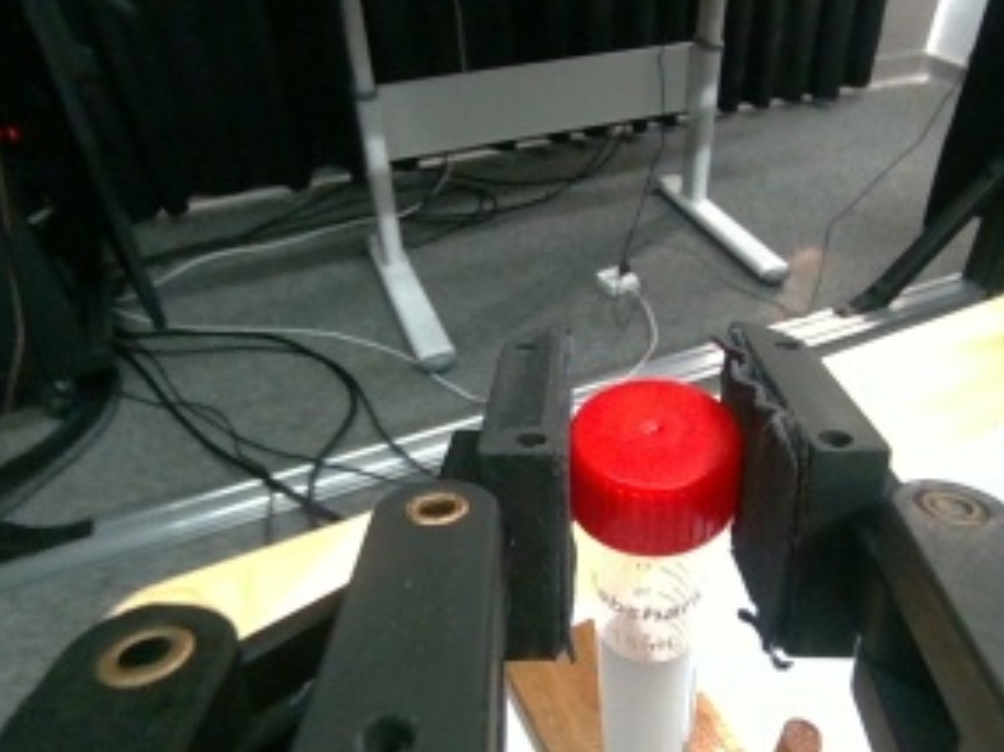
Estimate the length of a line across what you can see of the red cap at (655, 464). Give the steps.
Physical span ≈ 2.2 cm
Endpoints: (655, 382), (655, 554)
Span in the image = 554 - 382 = 172 px
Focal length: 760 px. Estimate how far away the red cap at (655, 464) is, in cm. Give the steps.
Distance = focal length * physical span / span in the image = 760 * 2.2 / 172 = 9.7 cm
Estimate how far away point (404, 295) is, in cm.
153.8
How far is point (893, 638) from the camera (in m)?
0.07
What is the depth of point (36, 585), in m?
1.04
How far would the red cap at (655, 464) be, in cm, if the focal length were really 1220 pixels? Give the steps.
Distance = focal length * physical span / span in the image = 1220 * 2.2 / 172 = 15.6 cm
